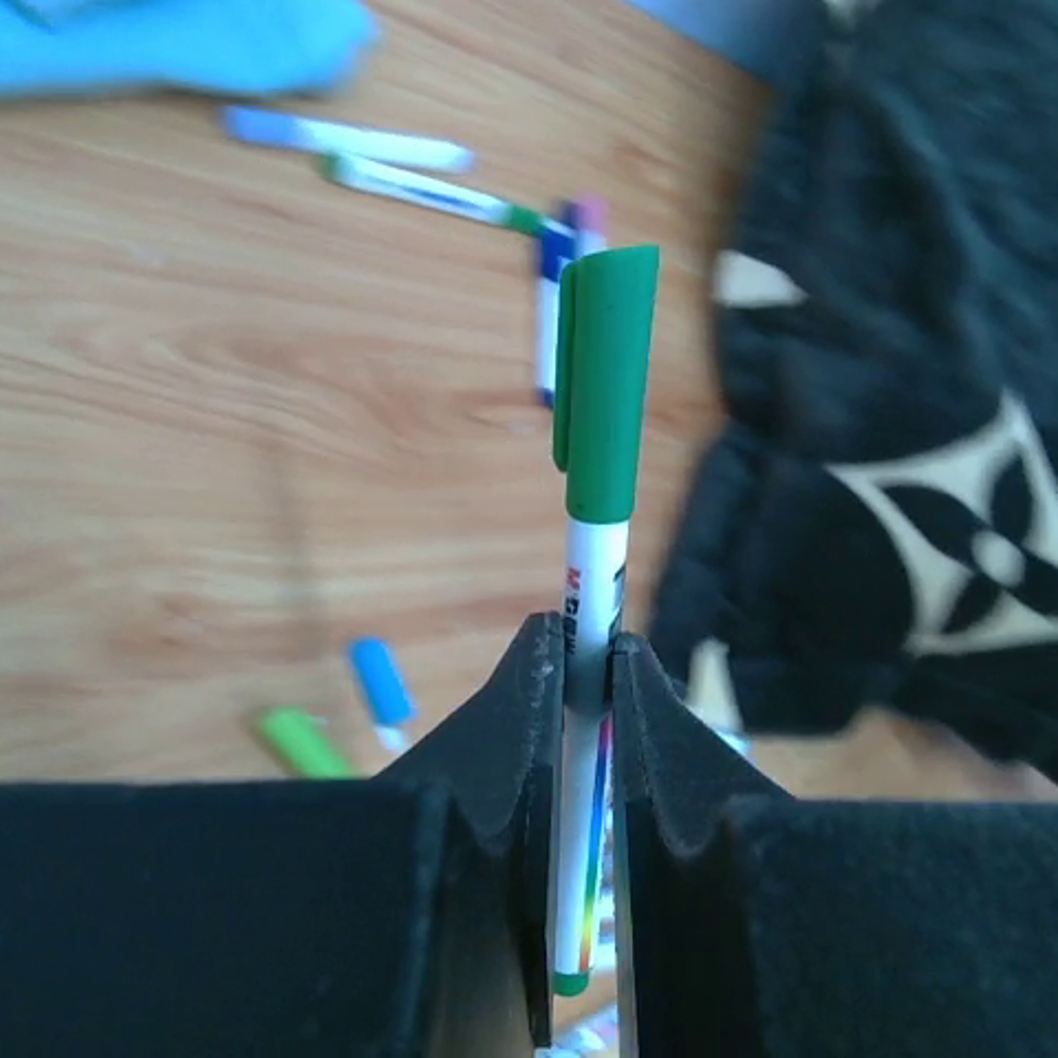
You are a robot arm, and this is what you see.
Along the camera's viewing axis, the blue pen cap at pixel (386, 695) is 11.9 in out.
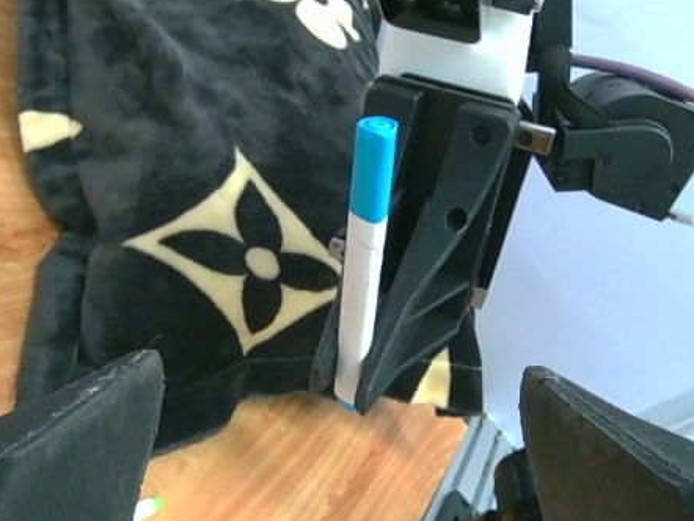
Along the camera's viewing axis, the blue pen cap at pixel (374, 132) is 6.9 in out.
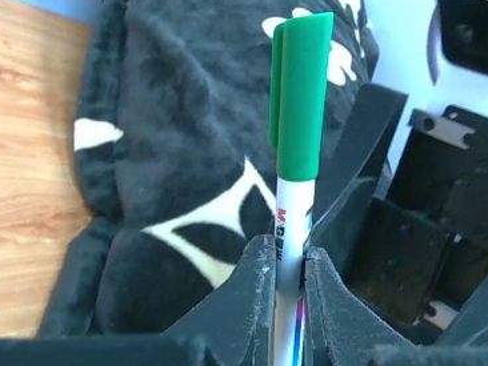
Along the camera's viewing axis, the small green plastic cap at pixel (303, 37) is 4.5 in out.
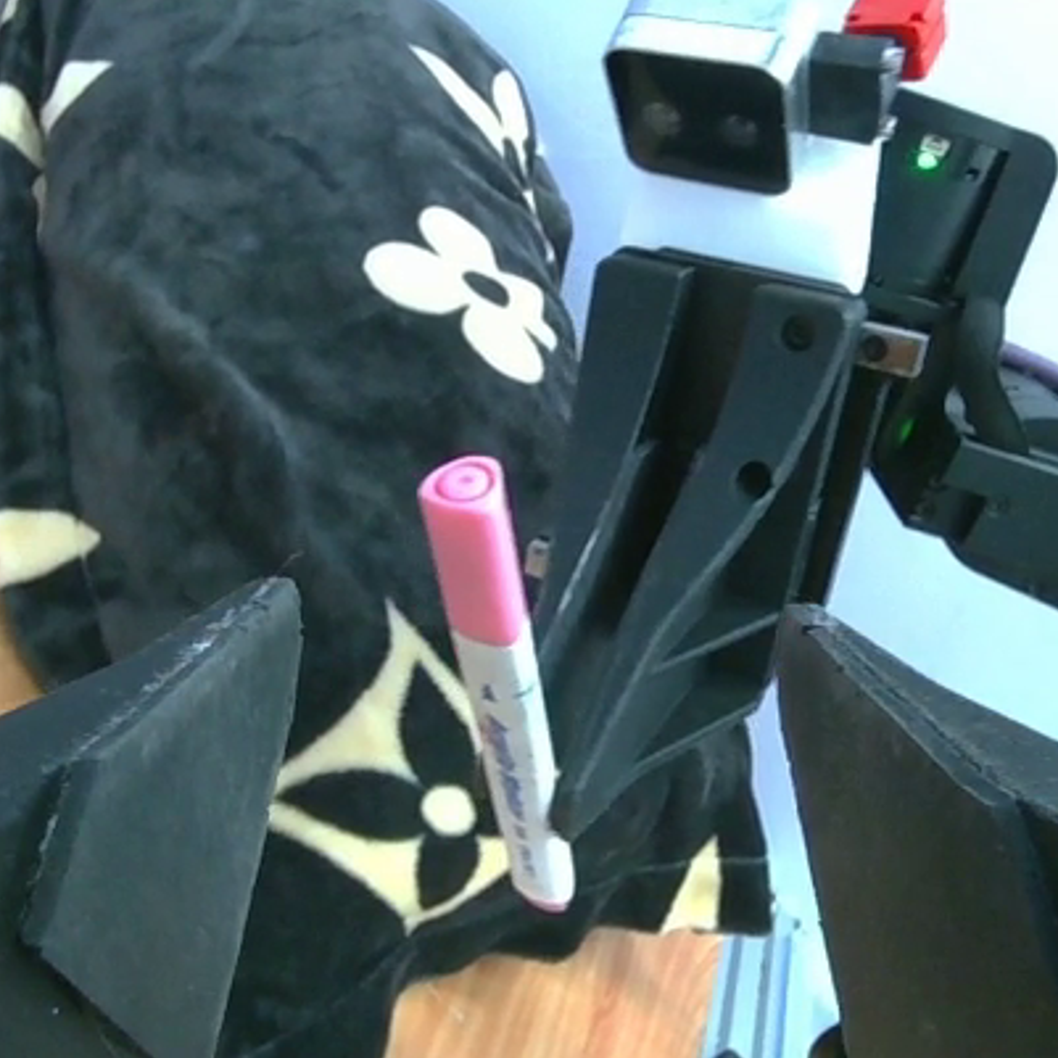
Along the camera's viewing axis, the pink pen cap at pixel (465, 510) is 5.8 in out.
